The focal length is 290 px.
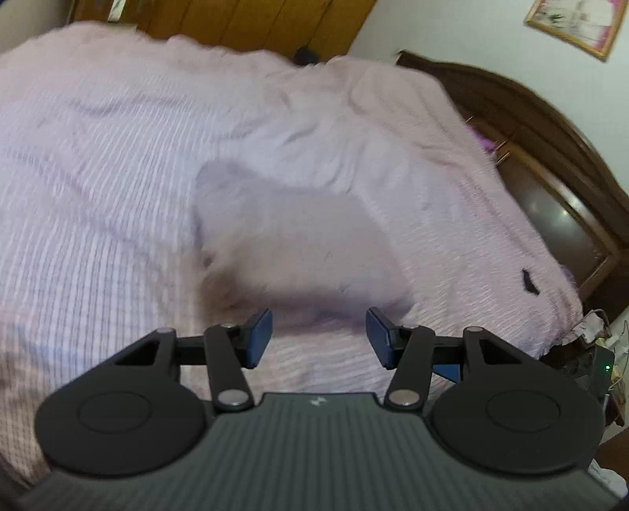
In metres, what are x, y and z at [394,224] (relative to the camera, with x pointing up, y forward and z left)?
(0.062, 0.619, -0.160)

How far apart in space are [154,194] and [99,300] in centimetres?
17.2

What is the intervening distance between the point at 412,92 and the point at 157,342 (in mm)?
1425

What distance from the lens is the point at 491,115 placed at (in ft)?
3.937

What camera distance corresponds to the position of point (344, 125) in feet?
2.726

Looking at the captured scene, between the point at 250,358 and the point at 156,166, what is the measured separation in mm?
386

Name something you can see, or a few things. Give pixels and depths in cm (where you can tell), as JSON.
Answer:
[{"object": "folded garment", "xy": [291, 244]}, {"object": "bedspread", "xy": [98, 157], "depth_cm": 31.8}, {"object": "wardrobe", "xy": [251, 23], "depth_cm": 195.9}, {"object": "headboard", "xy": [550, 149], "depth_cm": 93.5}]

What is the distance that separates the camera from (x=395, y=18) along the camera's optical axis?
193.3cm

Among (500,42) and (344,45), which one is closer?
(500,42)

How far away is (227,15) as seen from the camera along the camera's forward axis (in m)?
1.818

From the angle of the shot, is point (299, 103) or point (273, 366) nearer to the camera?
point (273, 366)

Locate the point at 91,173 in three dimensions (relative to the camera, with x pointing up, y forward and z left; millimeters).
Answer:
(107, 293, 311)

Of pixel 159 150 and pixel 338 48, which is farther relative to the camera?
pixel 338 48

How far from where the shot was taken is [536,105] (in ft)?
3.136

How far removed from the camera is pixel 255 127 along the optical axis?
0.631 m

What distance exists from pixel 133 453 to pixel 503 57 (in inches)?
78.17

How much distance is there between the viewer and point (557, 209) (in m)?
0.890

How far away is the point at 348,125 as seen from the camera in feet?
2.750
